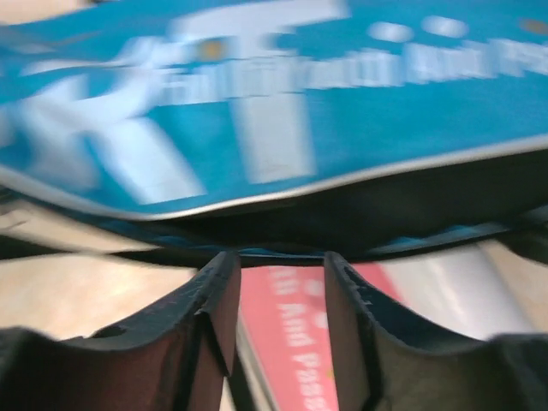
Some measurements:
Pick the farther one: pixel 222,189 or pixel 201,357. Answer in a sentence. Pixel 222,189 is farther.
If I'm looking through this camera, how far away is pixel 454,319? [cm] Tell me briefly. 21.3 cm or so.
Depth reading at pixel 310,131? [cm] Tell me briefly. 17.1 cm, roughly.
